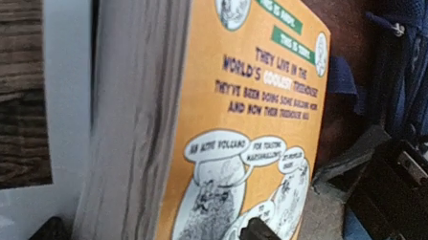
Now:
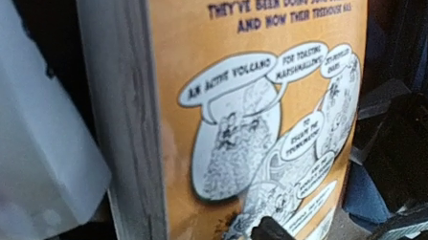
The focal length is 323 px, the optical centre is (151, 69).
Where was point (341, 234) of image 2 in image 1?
out of view
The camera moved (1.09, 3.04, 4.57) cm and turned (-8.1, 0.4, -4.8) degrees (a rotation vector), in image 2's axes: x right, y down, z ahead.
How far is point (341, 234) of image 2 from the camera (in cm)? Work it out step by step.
Same point in image 1: out of view, so can't triangulate
Depth ≈ 30.3 cm
